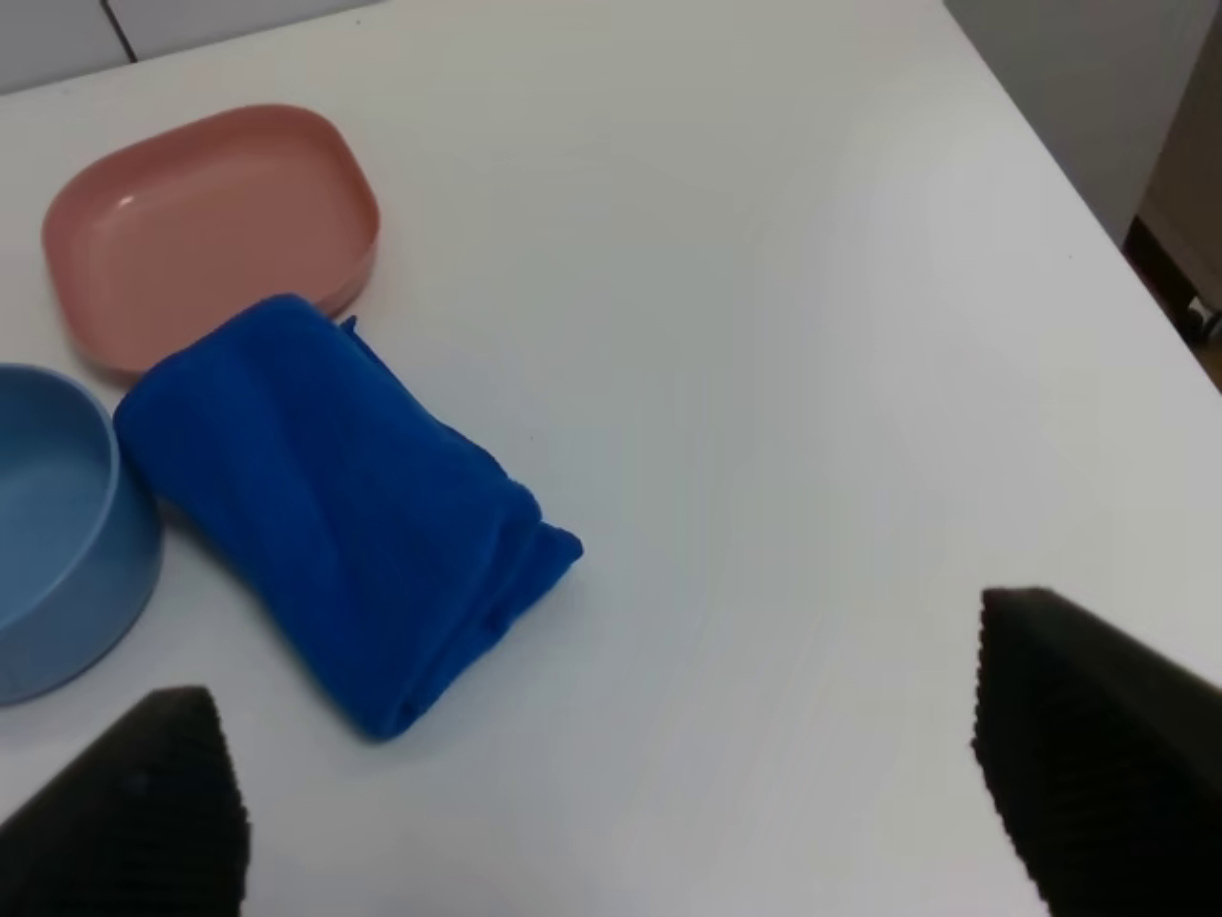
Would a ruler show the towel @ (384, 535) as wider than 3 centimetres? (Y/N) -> Y
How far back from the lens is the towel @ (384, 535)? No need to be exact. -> 0.36 metres
